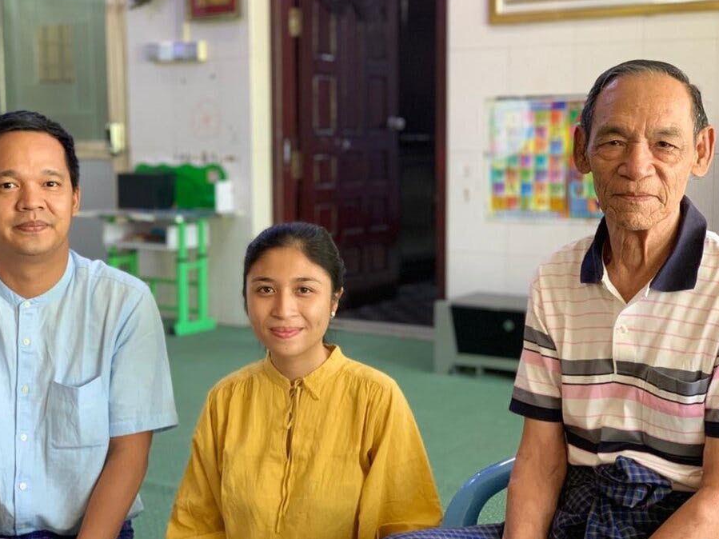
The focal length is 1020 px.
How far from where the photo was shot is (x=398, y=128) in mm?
6345

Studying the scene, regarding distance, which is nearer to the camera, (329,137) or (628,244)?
(628,244)

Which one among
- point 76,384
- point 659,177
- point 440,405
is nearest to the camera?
point 659,177

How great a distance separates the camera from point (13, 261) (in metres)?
1.68

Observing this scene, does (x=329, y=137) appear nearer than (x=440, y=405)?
No

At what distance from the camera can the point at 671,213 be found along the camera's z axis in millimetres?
1465

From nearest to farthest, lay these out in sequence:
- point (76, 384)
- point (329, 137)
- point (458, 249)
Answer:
1. point (76, 384)
2. point (458, 249)
3. point (329, 137)

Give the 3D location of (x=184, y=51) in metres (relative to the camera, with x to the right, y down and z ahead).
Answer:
(-0.96, -1.19, 5.55)

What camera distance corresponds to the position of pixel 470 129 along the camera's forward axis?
4.83 metres

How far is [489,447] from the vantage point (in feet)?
11.2

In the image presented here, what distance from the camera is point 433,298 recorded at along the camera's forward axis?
648 cm

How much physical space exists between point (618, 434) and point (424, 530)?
317 mm

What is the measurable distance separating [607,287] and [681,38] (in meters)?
3.03

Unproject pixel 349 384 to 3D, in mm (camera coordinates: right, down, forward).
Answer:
(-16, 192, 1707)

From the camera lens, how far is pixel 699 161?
58.7 inches

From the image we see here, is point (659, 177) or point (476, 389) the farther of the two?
point (476, 389)

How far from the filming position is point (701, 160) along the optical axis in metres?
1.49

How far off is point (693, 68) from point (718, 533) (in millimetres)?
2640

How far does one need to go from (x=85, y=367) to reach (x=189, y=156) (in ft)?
13.4

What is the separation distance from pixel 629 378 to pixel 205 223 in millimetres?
4247

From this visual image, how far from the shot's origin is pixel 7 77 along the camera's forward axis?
5.94 meters

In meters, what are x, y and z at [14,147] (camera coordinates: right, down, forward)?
(-0.56, -0.20, 1.65)

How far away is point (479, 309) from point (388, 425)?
9.12ft
